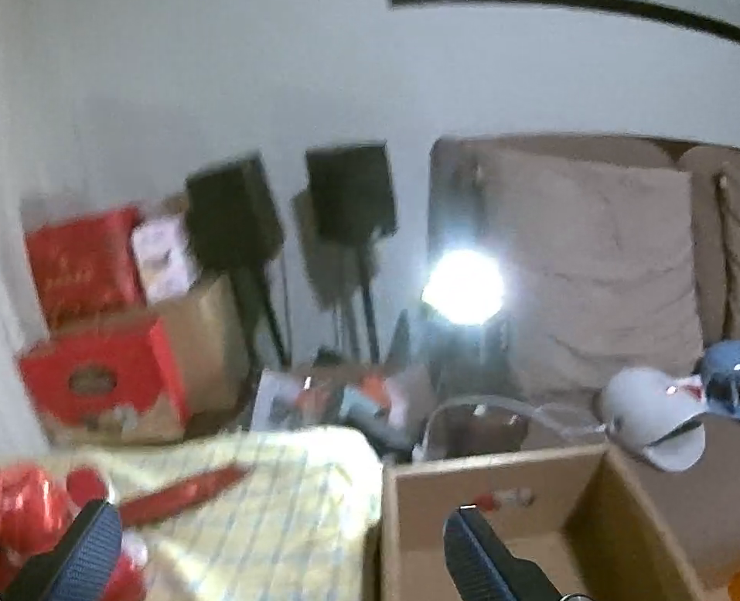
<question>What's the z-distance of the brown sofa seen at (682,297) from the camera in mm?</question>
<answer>950</answer>
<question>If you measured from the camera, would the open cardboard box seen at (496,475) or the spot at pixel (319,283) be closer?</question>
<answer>open cardboard box seen at (496,475)</answer>
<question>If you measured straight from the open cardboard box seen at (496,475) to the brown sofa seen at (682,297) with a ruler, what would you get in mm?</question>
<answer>821</answer>
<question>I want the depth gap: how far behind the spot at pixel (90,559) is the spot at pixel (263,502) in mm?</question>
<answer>375</answer>
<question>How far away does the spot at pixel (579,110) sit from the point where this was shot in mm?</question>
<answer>1178</answer>
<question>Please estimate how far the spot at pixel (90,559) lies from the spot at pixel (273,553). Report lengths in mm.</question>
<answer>351</answer>
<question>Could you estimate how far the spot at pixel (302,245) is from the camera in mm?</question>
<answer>1312</answer>
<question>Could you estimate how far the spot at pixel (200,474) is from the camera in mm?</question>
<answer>473</answer>
